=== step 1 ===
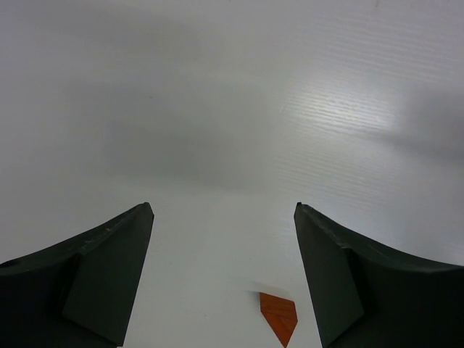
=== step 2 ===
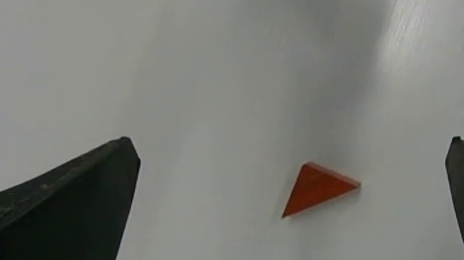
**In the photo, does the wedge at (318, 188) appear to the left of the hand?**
no

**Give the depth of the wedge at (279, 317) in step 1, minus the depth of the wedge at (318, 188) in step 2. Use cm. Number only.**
-6.7

